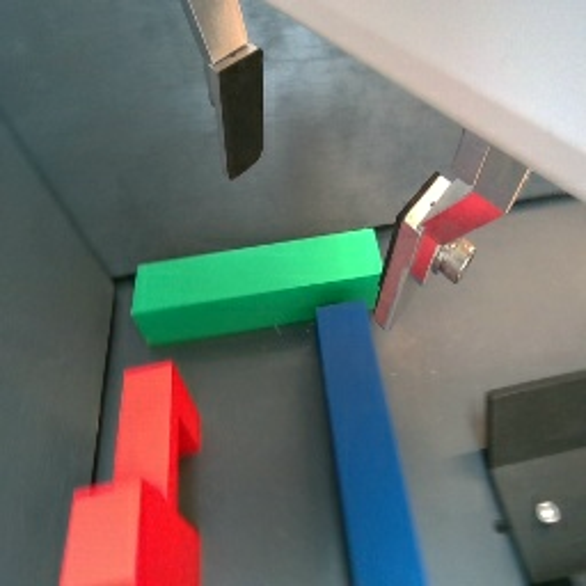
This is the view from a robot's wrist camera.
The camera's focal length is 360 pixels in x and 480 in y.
1. From the camera, how far is the surface at [374, 280]? Roughly is fine. Reply in plain English.
Maybe 0.28 m.
2. The surface at [72, 259] is how far from the camera? Roughly is fine. Reply in plain English.
About 0.30 m.
3. In three-dimensional space, how far apart are the surface at [209, 163] and the surface at [504, 493]? Roughly is fine. Reply in plain English.
Estimated: 0.30 m.
4. If I'm looking through this camera, how far away is the surface at [355, 394]? Roughly is fine. Reply in plain English.
That's 0.23 m.
5. distance camera the surface at [504, 493]
Roughly is fine. Reply in plain English.
About 0.23 m.
